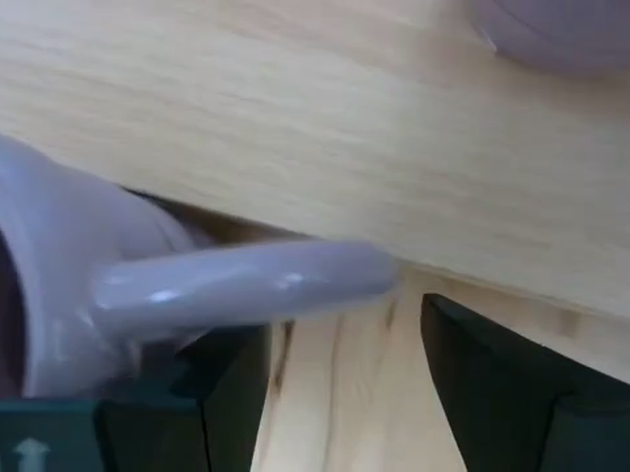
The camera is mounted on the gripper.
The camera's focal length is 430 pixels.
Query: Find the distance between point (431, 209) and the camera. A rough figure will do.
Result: It's about 5 in away.
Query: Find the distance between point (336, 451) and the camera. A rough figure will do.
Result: It's about 5 in away.
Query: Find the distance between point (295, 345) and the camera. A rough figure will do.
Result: It's about 5 in away.
